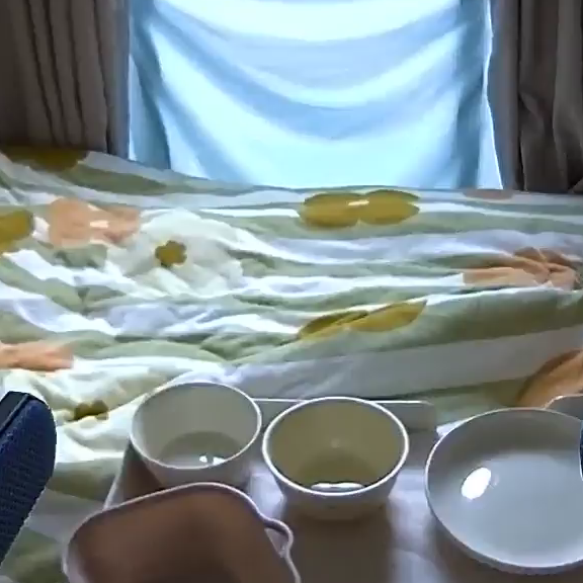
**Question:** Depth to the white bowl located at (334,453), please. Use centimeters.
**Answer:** 51.9 centimeters

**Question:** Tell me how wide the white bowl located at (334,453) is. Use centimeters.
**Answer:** 11.4 centimeters

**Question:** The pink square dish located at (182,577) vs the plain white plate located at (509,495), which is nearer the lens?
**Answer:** The pink square dish

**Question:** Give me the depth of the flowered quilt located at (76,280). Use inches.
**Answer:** 45.3 inches

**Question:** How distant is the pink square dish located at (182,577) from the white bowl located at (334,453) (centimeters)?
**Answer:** 17.3 centimeters

